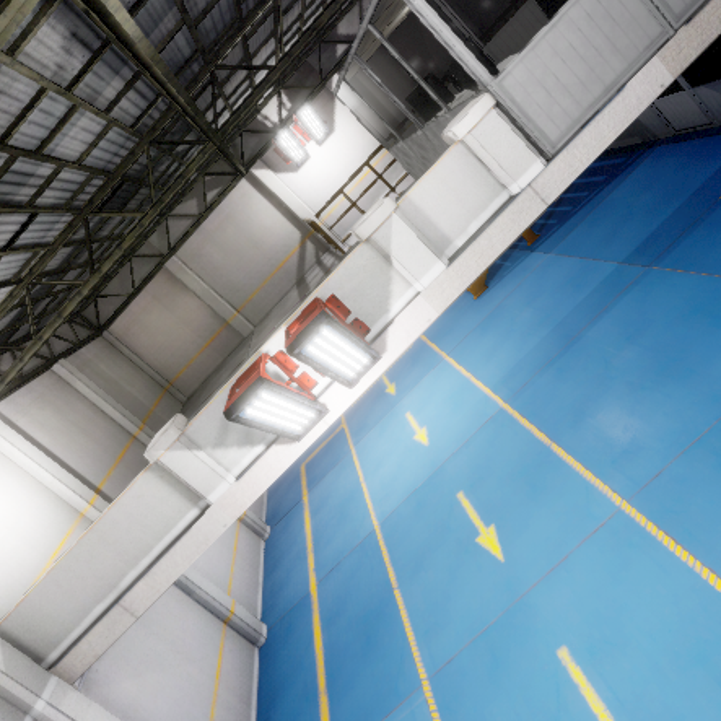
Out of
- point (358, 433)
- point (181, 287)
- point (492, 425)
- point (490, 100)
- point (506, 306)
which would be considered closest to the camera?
point (490, 100)

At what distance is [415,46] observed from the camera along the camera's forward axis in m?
16.8

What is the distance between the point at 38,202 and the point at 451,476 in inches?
366

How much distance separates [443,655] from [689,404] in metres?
5.21

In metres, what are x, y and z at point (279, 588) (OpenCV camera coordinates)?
(-2.12, 5.66, 13.34)

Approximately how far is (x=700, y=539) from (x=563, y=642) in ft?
6.82

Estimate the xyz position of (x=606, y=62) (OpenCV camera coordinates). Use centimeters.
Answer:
(295, -364, 646)

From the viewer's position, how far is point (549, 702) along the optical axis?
679 cm

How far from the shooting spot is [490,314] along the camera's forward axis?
15240 mm

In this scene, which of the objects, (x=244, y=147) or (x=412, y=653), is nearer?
(x=412, y=653)

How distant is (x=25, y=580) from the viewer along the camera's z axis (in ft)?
27.8

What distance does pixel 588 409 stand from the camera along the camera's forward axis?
974 cm

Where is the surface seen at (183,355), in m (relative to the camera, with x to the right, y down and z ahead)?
(-6.50, -0.22, 18.32)

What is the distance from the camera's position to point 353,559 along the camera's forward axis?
1183 cm

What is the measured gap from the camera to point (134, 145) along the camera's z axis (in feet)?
31.0

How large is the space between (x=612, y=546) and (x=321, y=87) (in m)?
15.3

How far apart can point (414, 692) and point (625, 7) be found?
9658 mm

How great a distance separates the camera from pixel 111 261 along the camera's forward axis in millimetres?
9983

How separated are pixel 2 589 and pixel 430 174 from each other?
9068 millimetres

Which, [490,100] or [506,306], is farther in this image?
[506,306]

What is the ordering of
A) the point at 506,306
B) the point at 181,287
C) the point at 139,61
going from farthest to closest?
the point at 181,287
the point at 506,306
the point at 139,61

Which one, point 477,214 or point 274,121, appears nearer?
point 477,214

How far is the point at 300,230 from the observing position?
17778 mm
